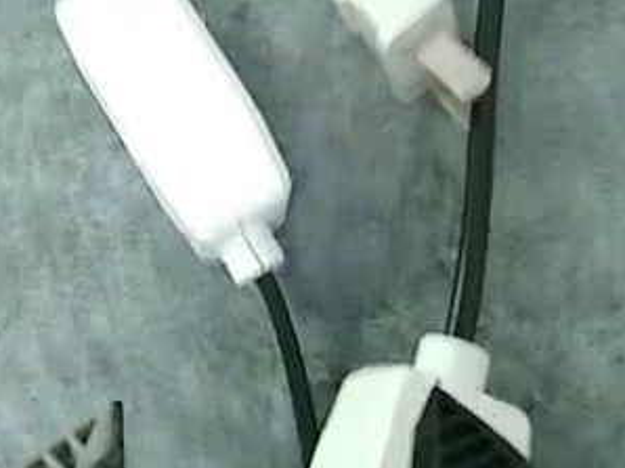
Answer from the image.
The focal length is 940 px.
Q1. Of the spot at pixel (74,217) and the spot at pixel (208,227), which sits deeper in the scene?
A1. the spot at pixel (74,217)

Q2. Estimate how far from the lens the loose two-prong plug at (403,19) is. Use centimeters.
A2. 17 cm

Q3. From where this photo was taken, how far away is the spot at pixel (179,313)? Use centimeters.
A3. 17 cm

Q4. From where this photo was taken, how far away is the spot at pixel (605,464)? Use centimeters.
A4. 17 cm

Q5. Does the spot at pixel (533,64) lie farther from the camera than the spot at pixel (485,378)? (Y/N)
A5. Y

